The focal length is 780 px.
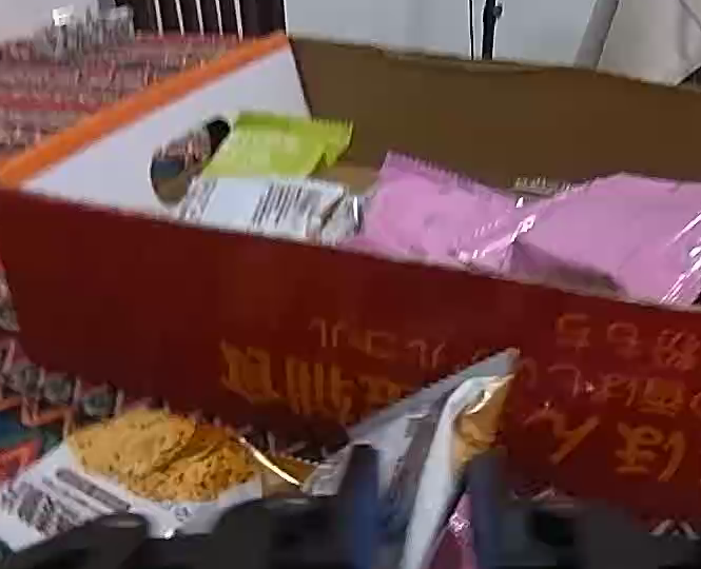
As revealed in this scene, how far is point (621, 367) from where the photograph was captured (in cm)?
17.6

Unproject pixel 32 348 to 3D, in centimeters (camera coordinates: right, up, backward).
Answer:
(-11.3, -2.2, -26.2)

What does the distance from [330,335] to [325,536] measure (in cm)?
11.1

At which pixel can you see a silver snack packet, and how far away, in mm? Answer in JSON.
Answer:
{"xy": [439, 444], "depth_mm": 131}

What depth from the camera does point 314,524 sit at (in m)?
0.096

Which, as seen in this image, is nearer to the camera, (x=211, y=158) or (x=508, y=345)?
(x=508, y=345)

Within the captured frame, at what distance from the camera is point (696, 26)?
1023 millimetres

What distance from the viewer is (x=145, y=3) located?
892mm

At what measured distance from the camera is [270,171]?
318 millimetres

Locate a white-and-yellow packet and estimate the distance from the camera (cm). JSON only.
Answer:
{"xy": [138, 470], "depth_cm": 21.6}

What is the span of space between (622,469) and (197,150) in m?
0.227

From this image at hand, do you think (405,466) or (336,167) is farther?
(336,167)

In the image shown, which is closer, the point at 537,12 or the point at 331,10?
the point at 331,10

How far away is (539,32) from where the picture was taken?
1.723 m

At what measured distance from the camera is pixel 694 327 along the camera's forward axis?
0.164m

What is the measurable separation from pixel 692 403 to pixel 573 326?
0.036 metres

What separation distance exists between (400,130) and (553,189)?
0.287 ft

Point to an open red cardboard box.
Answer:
[528, 365]

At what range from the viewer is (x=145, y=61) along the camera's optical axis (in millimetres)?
667

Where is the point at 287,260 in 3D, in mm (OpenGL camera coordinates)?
(-16, 6, -196)
